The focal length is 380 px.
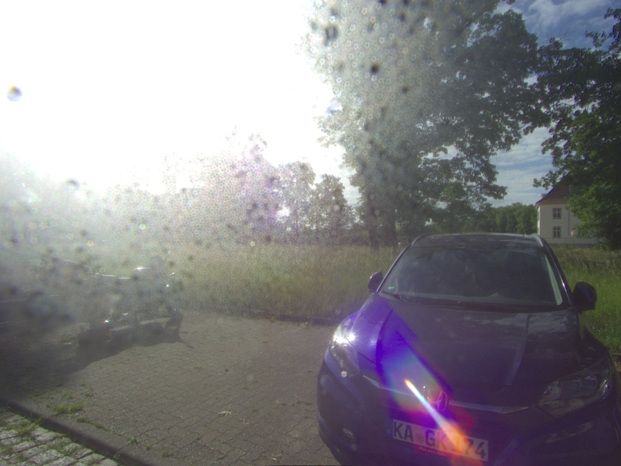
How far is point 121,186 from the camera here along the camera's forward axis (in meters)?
77.8

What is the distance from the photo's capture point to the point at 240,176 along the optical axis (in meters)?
65.6

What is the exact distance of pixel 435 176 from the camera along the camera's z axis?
29.3 m

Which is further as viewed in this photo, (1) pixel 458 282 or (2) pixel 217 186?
(2) pixel 217 186

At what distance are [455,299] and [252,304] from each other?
15.9 feet

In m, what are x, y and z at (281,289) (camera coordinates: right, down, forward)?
(-0.63, 1.17, 8.17)

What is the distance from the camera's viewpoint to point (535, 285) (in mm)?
4495

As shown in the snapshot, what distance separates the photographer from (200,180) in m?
70.0

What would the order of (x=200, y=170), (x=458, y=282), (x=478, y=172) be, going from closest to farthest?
1. (x=458, y=282)
2. (x=478, y=172)
3. (x=200, y=170)

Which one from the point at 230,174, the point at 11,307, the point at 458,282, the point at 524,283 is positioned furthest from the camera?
the point at 230,174

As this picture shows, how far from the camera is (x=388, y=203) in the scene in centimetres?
2256

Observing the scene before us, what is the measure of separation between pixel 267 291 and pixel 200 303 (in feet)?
4.94

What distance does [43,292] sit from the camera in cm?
896

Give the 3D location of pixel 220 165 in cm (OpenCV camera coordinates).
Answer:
(-1372, -992, 5810)

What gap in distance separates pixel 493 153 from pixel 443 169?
3680 millimetres

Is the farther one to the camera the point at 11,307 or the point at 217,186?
the point at 217,186

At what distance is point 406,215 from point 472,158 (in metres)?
5.80

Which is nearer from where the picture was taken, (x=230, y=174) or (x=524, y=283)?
(x=524, y=283)

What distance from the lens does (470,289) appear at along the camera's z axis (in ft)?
15.2

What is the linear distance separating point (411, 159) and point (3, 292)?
25.7m

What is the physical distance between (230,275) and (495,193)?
2389 cm

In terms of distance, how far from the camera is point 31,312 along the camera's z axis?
309 inches

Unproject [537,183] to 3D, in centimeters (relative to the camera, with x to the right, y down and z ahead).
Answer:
(2624, -544, 4451)
